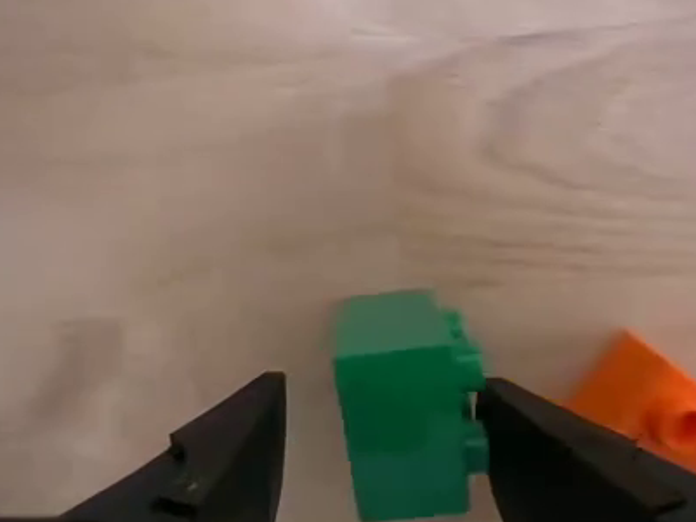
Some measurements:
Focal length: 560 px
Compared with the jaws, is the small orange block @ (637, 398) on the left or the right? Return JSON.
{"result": "right"}
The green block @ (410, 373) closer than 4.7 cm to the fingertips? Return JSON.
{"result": true}
